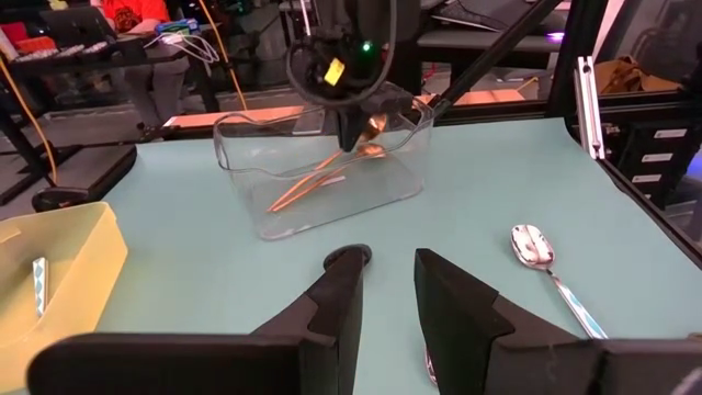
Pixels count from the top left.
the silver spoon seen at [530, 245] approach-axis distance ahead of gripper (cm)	22.7
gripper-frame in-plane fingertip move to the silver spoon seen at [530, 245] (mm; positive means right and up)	[168, -109]
